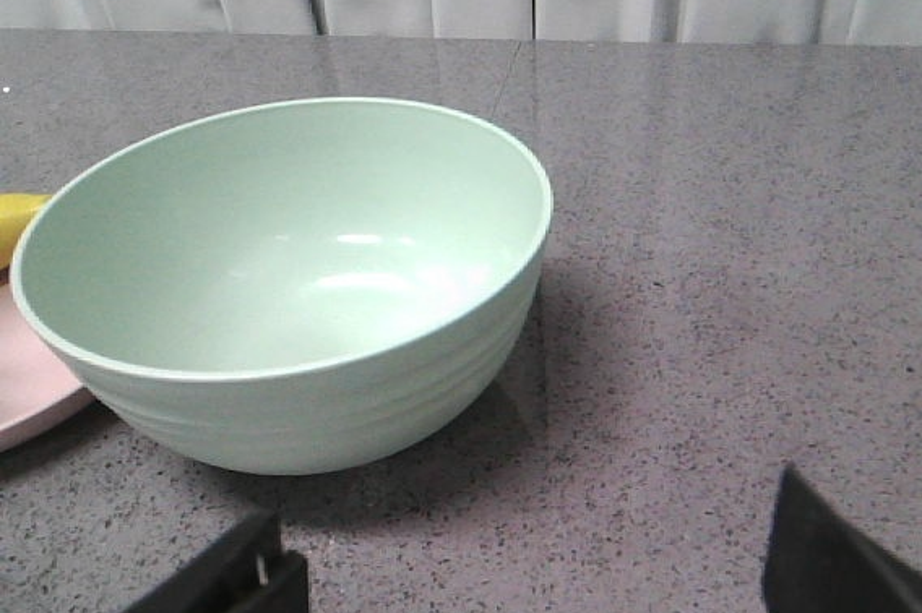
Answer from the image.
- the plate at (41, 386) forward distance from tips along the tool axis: 241 millimeters
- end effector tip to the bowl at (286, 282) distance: 307 millimeters
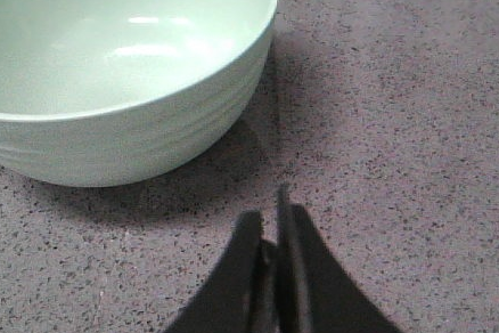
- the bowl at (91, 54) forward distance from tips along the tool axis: 278 millimeters
